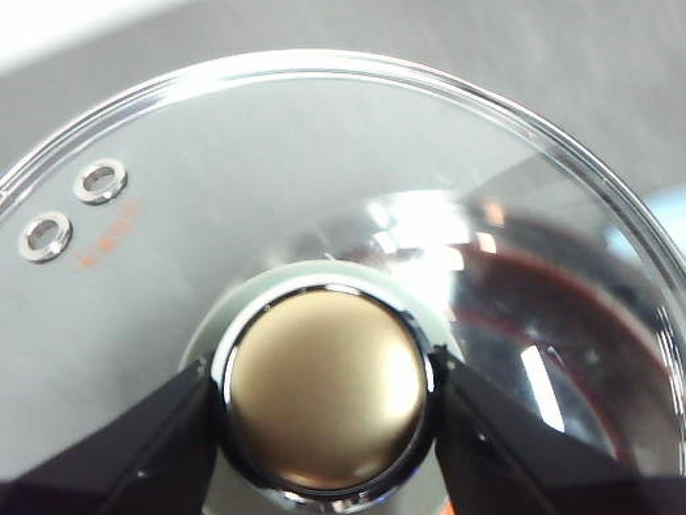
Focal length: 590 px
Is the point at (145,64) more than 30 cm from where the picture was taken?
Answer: yes
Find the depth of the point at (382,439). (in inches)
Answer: Estimated at 4.1 in.
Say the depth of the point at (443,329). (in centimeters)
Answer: Roughly 13.6 cm.
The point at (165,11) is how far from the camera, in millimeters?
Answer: Approximately 667 mm.
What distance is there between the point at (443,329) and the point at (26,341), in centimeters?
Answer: That's roughly 12.5 cm.
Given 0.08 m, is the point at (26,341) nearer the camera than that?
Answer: no
